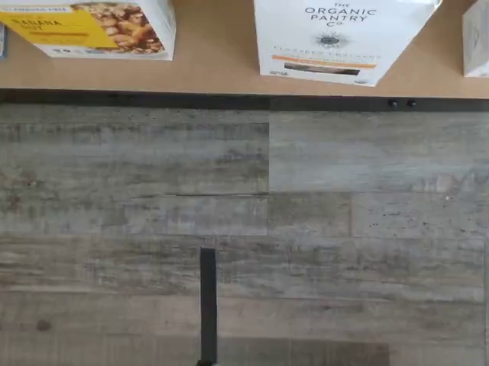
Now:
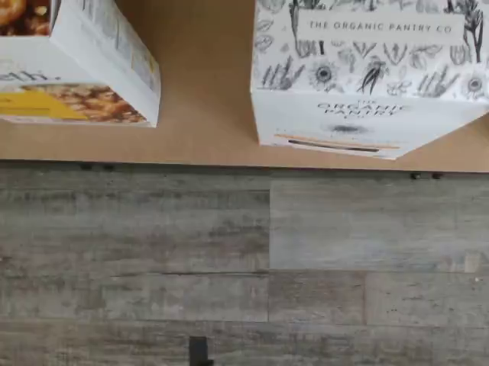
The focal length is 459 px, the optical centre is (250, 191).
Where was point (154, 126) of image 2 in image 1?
[170, 59]
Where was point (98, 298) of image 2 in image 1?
[122, 216]
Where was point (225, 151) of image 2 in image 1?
[230, 80]
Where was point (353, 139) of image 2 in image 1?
[336, 55]
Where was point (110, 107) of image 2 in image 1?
[137, 33]
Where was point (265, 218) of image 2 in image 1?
[265, 147]
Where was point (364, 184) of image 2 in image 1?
[351, 117]
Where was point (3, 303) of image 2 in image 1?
[38, 222]
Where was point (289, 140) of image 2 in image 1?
[284, 64]
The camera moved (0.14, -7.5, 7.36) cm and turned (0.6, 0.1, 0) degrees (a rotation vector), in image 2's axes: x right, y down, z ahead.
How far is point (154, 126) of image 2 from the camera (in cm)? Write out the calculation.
Same point in image 1: (170, 59)
Lens distortion: small
Corrected for the turn = (170, 59) rotated by (-0.6, -0.1, 0) degrees = (169, 64)
Shift in y = 64 - 126 = -62 px
Pixels from centre = 64 - 191 = -127 px
Depth = (focal length * move down - pixels from centre * move ahead) / shift = (459 * (-7.5) - (-127) * 7.36) / (-62) = (-3442.5 - (-934.72)) / (-62) = -2507.78 / (-62) = 40.4 cm
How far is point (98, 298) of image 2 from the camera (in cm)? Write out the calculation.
Same point in image 1: (122, 216)
Lens distortion: small
Corrected for the turn = (122, 216) rotated by (-0.6, -0.1, 0) degrees = (121, 221)
Shift in y = 221 - 298 = -77 px
Pixels from centre = 221 - 191 = 30 px
Depth = (focal length * move down - pixels from centre * move ahead) / shift = (459 * (-7.5) - 30 * 7.36) / (-77) = (-3442.5 - 220.8) / (-77) = -3663.3 / (-77) = 47.6 cm
